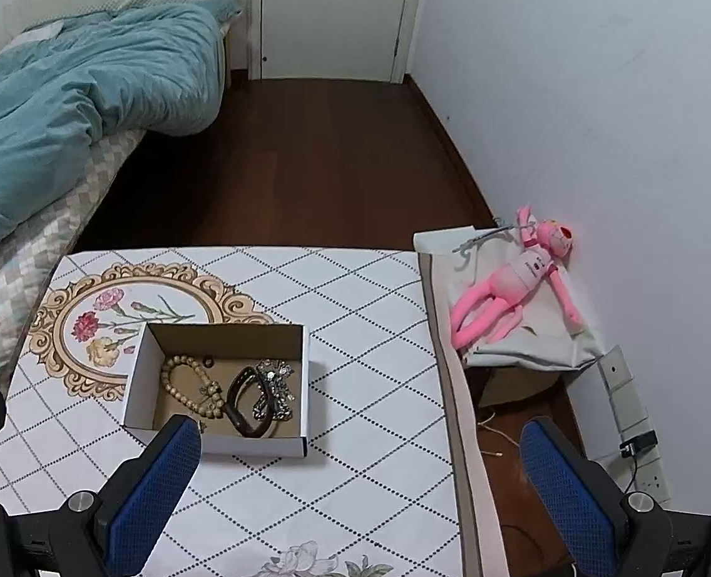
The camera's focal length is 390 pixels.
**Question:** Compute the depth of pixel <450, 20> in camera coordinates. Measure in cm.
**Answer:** 136.1 centimetres

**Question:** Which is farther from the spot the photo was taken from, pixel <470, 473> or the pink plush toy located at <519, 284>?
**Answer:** the pink plush toy located at <519, 284>

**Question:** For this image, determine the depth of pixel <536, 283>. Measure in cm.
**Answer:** 81.8 centimetres

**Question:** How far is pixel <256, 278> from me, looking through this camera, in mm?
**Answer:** 502 millimetres

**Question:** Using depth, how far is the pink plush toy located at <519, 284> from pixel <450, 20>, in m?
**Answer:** 1.289 metres

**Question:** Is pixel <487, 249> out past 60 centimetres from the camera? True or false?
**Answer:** true

